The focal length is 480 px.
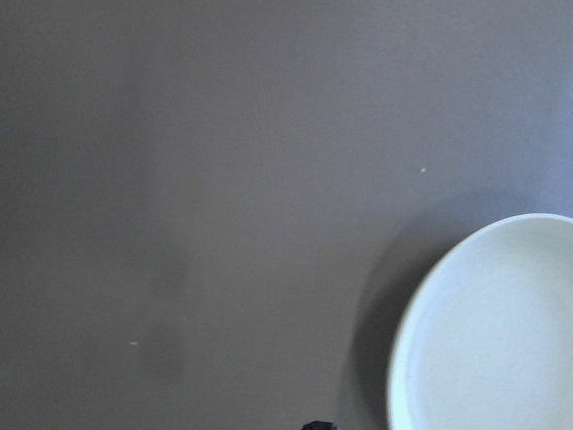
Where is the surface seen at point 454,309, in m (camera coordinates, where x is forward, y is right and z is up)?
(0.290, 0.103, -0.058)

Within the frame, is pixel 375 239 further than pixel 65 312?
Yes

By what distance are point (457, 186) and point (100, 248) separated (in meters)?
0.21

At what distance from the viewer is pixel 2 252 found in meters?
0.23

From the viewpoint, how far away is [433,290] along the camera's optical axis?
0.911ft

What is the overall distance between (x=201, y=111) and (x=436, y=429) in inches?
9.20

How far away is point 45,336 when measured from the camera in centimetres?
23.0

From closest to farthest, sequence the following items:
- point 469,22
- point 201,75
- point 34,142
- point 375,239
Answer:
1. point 34,142
2. point 201,75
3. point 375,239
4. point 469,22

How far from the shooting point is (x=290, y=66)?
269 mm

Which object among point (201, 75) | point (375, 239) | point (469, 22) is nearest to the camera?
point (201, 75)

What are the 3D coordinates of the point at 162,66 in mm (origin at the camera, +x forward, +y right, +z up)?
(250, -65, 78)

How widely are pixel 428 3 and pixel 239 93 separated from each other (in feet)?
0.45

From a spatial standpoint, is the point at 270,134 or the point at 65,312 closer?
the point at 65,312

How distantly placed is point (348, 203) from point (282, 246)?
47mm

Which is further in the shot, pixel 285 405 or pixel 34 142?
pixel 285 405

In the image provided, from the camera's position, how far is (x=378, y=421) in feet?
0.93

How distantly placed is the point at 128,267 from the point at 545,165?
27.5cm

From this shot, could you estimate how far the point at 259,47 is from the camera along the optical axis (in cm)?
26.4

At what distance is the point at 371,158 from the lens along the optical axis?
283mm

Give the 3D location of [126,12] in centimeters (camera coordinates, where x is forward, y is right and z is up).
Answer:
(24.6, -8.3, 10.5)

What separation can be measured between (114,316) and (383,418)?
0.17 meters

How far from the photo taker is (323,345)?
27.2cm

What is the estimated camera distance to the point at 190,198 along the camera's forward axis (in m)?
0.25
